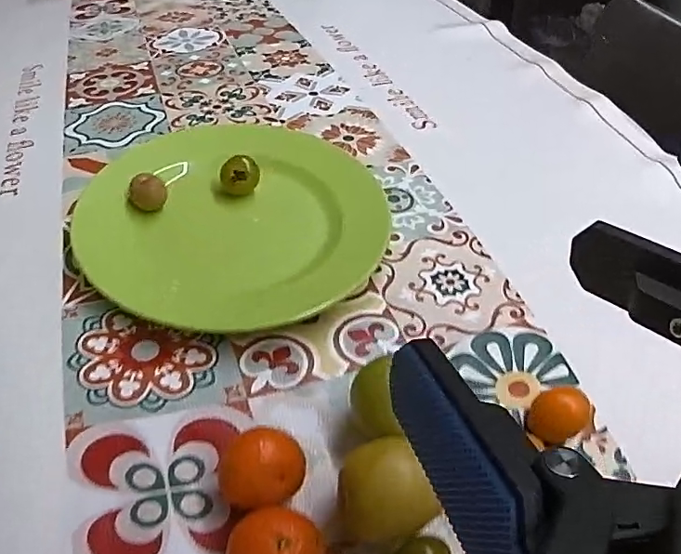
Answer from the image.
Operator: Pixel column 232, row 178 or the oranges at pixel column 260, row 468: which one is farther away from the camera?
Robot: pixel column 232, row 178
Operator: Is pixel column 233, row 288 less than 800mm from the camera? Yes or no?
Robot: yes
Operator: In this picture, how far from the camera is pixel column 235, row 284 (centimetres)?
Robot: 35.2cm
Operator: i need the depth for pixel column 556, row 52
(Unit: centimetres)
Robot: 199.0cm
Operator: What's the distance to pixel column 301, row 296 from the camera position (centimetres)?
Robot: 33.5cm
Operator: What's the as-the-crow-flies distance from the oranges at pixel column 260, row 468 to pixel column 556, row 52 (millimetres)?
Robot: 2164mm
